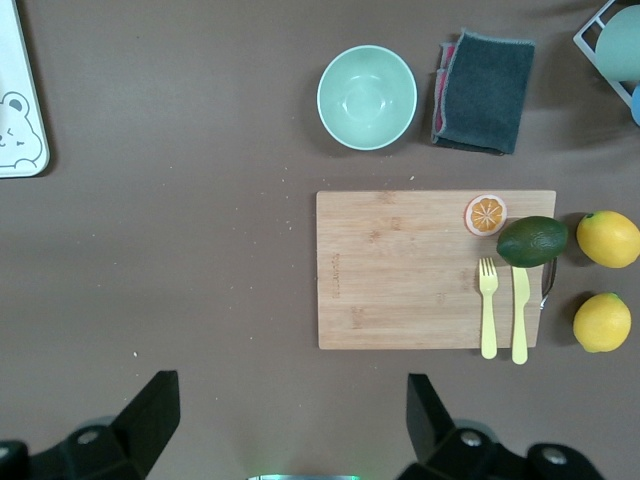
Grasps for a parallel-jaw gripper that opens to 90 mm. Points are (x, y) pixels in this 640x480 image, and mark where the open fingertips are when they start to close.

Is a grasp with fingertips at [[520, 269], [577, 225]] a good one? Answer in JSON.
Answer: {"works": false, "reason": "slips"}

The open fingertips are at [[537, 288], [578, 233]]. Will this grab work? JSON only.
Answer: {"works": false, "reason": "misses"}

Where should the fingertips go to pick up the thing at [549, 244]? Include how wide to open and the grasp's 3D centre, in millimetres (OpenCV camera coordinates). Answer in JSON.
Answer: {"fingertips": [[503, 265], [555, 216]], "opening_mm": 90, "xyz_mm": [274, -1, 509]}

